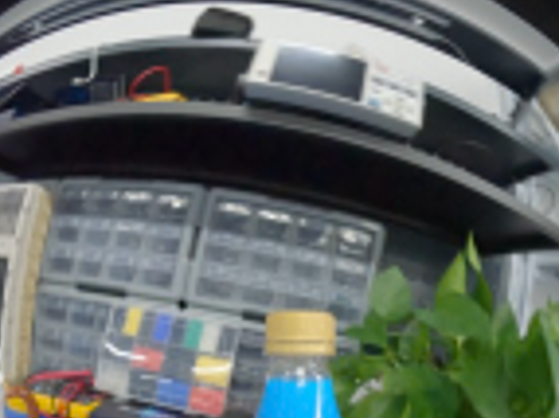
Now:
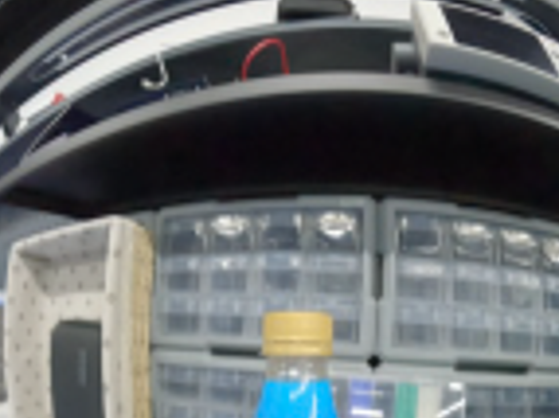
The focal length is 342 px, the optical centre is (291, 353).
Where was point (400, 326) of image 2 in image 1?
[204, 281]
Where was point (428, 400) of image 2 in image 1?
[209, 334]
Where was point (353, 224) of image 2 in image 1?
[184, 204]
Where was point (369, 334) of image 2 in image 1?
[180, 284]
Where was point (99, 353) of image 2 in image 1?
[3, 281]
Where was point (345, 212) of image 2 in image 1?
[181, 195]
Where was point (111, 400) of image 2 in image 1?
[6, 314]
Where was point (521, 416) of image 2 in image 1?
hidden
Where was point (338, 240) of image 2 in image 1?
[171, 214]
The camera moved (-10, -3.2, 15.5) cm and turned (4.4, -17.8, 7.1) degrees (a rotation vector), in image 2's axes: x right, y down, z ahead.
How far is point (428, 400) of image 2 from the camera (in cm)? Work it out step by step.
Match in image 1: (209, 334)
Lens distortion: too large to triangulate
Estimated depth ≈ 31.4 cm
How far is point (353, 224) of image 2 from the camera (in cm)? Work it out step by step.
Match in image 1: (184, 204)
Lens distortion: too large to triangulate
Estimated depth ≈ 35.3 cm
